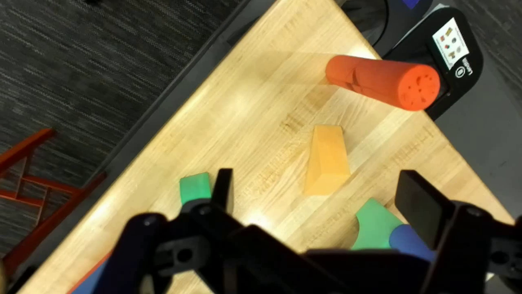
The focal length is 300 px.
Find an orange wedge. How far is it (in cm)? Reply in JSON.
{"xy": [328, 159], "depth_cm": 37.1}
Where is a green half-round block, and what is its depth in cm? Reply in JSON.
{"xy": [195, 188], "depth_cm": 36.8}
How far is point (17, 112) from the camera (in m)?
1.188
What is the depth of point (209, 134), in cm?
37.6
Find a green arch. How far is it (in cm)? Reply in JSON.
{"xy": [375, 224], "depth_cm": 41.1}
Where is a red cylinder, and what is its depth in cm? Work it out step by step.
Location: (379, 82)
Edge pixels: (380, 101), (384, 60)
Apparent span = √((384 − 380)² + (101 − 60)²) = 41 px
Physical span ≈ 3.8 cm
Distance from the camera = focal length × physical span / apparent span = 300 × 3.8 / 41 = 27.8 cm
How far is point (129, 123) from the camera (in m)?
1.279
